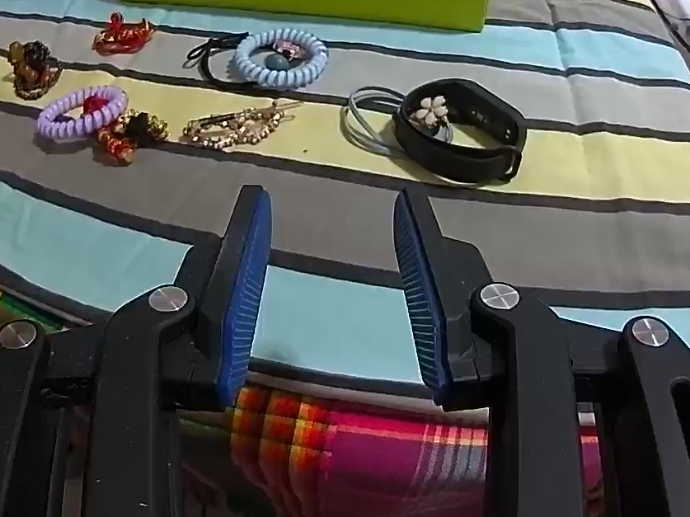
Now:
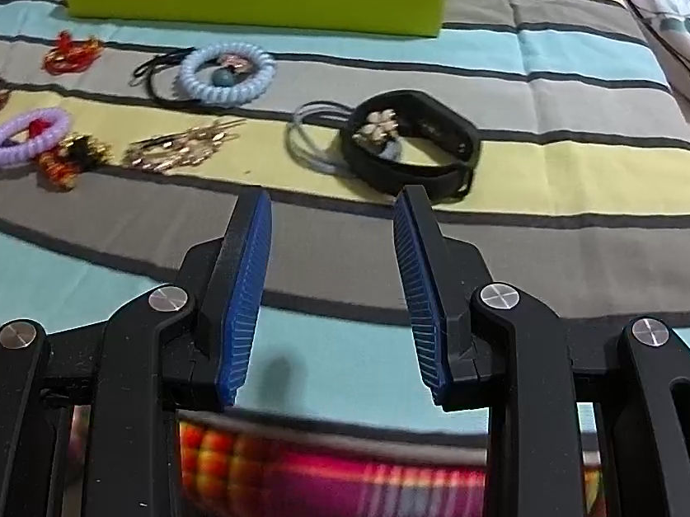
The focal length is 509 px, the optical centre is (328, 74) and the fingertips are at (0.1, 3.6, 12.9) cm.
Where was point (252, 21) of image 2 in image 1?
[303, 10]
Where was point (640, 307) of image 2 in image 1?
[670, 285]
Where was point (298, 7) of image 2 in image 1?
out of view
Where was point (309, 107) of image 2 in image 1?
[363, 92]
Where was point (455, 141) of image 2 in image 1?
[502, 127]
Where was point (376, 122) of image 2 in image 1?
[428, 107]
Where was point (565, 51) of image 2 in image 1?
[599, 50]
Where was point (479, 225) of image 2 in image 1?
[523, 206]
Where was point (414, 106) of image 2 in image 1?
[463, 94]
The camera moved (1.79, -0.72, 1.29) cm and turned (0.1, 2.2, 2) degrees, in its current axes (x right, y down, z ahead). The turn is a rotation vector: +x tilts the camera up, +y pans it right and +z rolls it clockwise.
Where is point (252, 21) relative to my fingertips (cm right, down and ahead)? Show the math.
Same point in image 1: (303, 10)
Lens distortion: small
Without the rotation = (303, 10) rotated by (-0.1, -2.2, -2) degrees = (281, 12)
Disparity in x = 281 - 252 = 29 px
Pixels from centre = 281 - 328 = -47 px
Depth = (focal length * move right - pixels from centre * move ahead) / disparity = (509 * 1.79 - (-47) * 1.29) / 29 = (911.11 - (-60.63)) / 29 = 971.74 / 29 = 33.5 cm
Right of the camera = (x - centre x) * depth / focal length = (252 - 328) * 33.5 / 509 = -5.0 cm
Down from the camera = (y - centre y) * depth / focal length = (21 - 74) * 33.5 / 509 = -3.5 cm
Offset = (right, down, depth) - fingertips = (-5.0, -3.5, 33.5) - (0.1, 3.6, 12.9) = (-5.1, -7.1, 20.6) cm
Would the fingertips close on that exact spot? no
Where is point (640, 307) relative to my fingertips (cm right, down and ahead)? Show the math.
Same point in image 1: (670, 285)
Lens distortion: significant, but it mostly cancels in the depth
Without the rotation = (670, 285) rotated by (-0.1, -2.2, -2) degrees = (649, 269)
Disparity in y = 269 - 307 = -38 px
Pixels from centre = 269 - 74 = 195 px
Depth = (focal length * move down - pixels from centre * move ahead) / disparity = (509 * (-0.72) - 195 * 1.29) / (-38) = (-366.48 - 251.55) / (-38) = -618.03 / (-38) = 16.3 cm
Right of the camera: about 12.7 cm
Down from the camera: about 9.5 cm
Offset = (right, down, depth) - fingertips = (12.7, 9.5, 16.3) - (0.1, 3.6, 12.9) = (12.6, 5.9, 3.4) cm
Would the fingertips close on that exact spot? no
